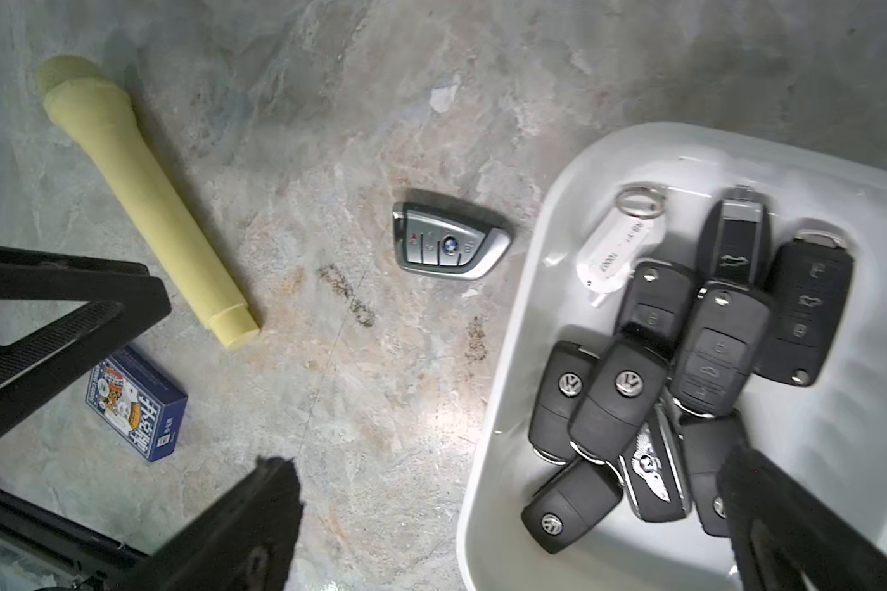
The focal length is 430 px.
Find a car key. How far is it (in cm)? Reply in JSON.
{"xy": [571, 503], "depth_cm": 25.1}
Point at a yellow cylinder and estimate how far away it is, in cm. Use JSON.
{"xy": [85, 102], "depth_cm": 29.9}
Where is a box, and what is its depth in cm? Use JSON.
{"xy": [132, 395], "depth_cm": 35.1}
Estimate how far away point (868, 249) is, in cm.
20.8
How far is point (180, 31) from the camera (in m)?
0.328
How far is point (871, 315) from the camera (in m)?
0.209
